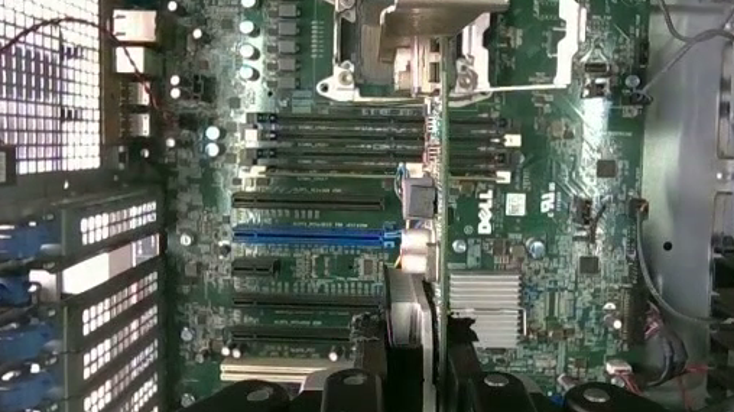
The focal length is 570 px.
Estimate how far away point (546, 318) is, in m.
0.34
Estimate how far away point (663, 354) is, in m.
0.34
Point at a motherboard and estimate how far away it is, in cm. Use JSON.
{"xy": [337, 158], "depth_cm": 33.4}
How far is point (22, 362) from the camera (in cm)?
23.0
